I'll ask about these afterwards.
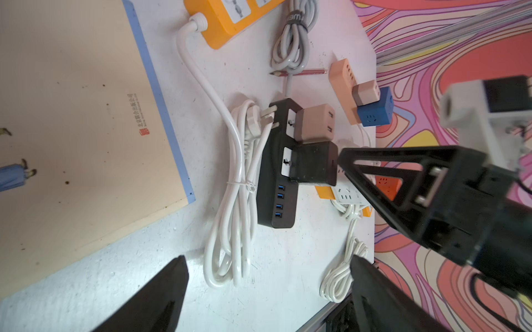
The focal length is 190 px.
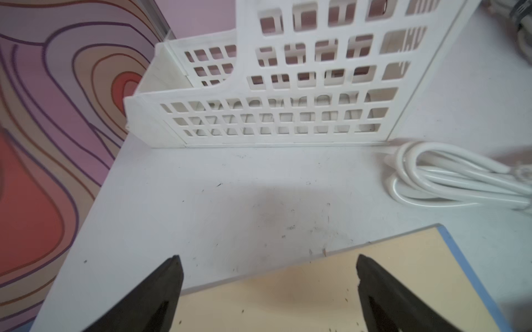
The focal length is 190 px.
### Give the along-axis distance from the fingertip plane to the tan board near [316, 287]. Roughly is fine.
3 cm

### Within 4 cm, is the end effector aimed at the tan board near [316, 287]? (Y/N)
N

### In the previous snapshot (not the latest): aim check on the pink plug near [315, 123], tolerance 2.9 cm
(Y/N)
N

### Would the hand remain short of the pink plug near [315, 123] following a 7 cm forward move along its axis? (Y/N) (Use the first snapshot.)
Y

